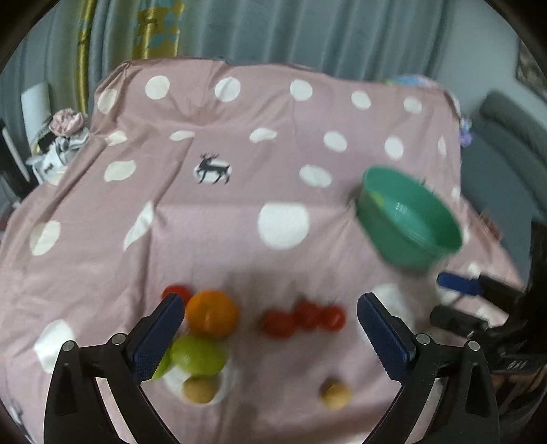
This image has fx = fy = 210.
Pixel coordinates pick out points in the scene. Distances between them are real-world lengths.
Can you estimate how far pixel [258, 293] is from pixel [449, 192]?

26.9 inches

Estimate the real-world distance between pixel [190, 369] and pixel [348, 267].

7.9 inches

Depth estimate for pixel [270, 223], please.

10.3 inches

